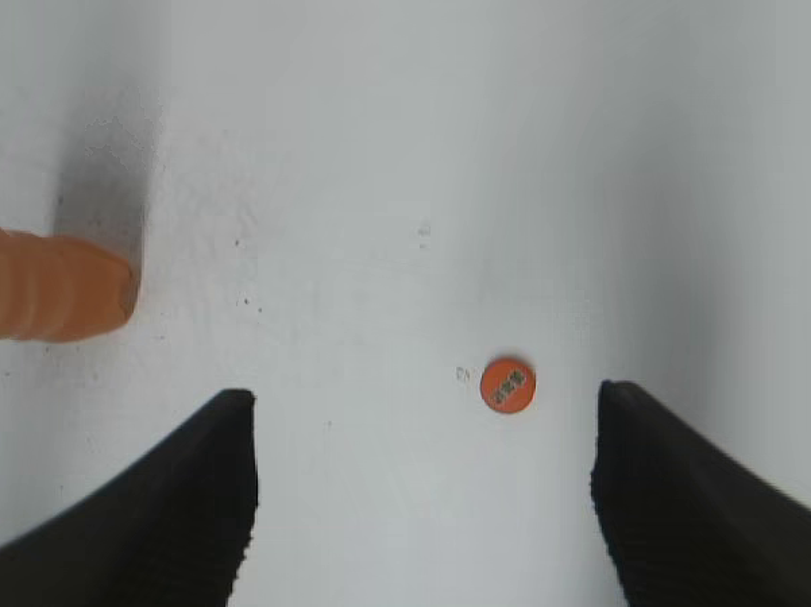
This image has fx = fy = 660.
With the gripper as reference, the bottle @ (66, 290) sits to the left.
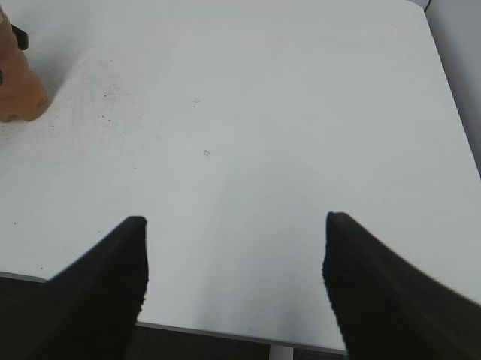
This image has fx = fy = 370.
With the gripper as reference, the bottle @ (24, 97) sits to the left.
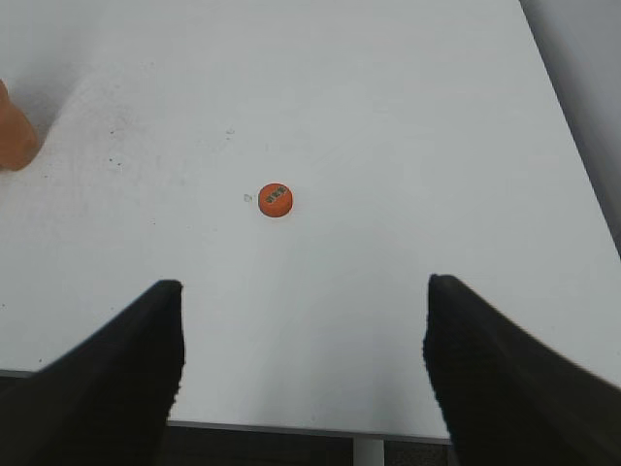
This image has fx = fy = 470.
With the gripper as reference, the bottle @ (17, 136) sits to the left.
